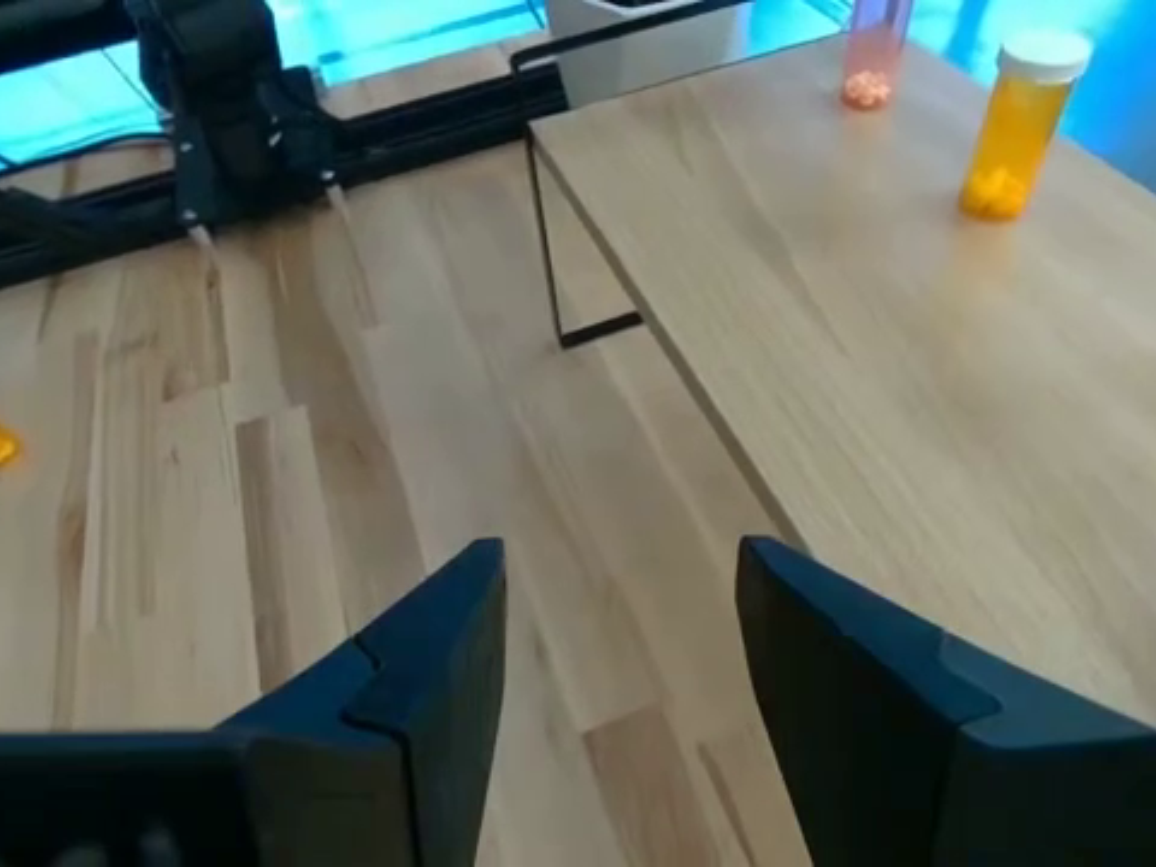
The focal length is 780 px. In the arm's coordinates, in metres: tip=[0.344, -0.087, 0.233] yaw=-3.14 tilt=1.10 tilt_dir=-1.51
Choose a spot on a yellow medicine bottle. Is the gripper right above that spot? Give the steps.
Yellow medicine bottle: pixel (1044, 56)
Going straight down, the gripper lands: below the image
Gap right in the image ≈ 0.145 m
Gap up in the image ≈ 0.201 m
Image right, in the arm's axes = (cos(yaw), sin(yaw)) = (cos(-3.14), sin(-3.14)) = (-1.000, -0.002)
Image up, in the arm's axes = (-sin(yaw), cos(yaw)) = (0.002, -1.000)
Move = gap right * image right + gap up * image up = 0.145 * (-1.000, -0.002) + 0.201 * (0.002, -1.000) = (-0.145, -0.201) m
Goal = tip + move = (0.344, -0.087) + (-0.145, -0.201) = (0.199, -0.288) m
Length of the move = sqrt((-0.145)^2 + (-0.201)^2) = 0.248 m
Lined up (within 0.02 m)? 0.248 >= 0.02, so no
